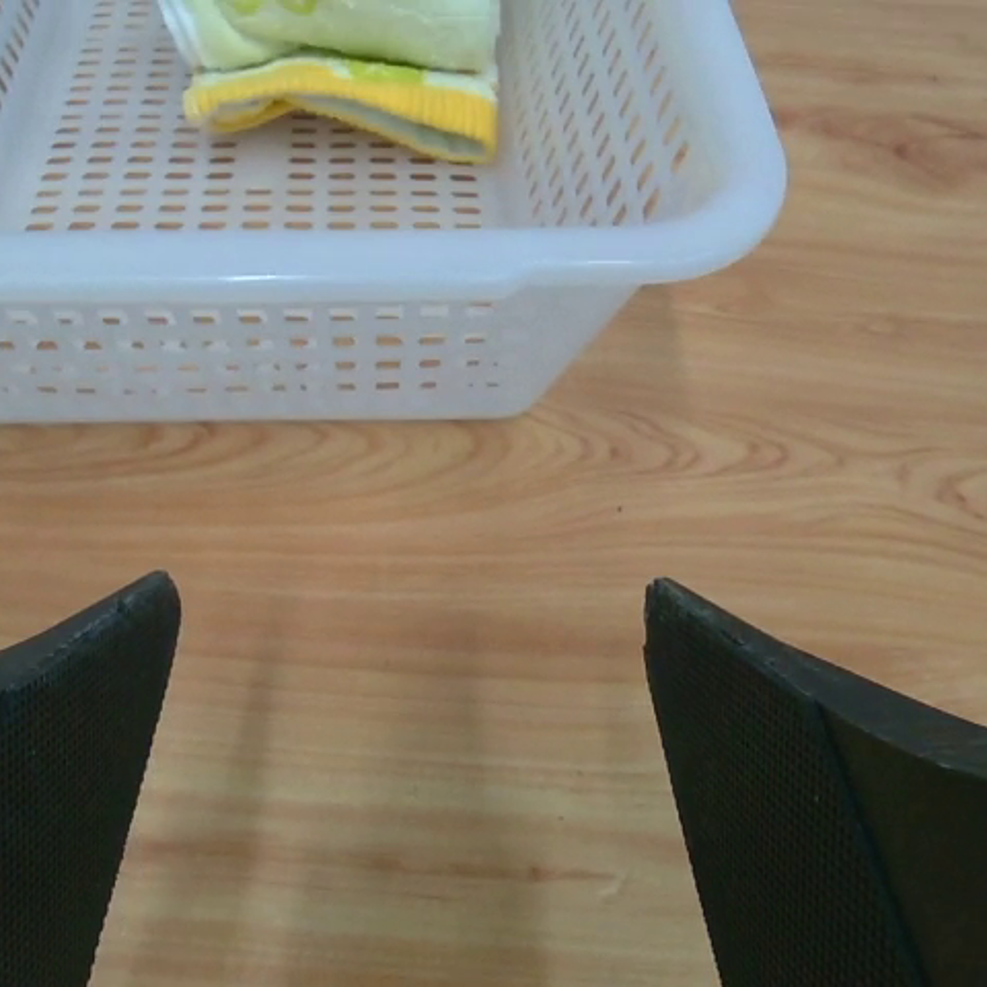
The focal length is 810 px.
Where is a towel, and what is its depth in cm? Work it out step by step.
Location: (401, 70)
Edges: (192, 81), (496, 81)
Size in the image = 496 − 192 = 304 px
True size ≈ 11.7 cm
Depth = focal length × true size / size in the image = 810 × 11.7 / 304 = 31.2 cm
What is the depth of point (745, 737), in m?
0.104
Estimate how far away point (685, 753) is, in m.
0.126
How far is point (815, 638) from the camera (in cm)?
22.6
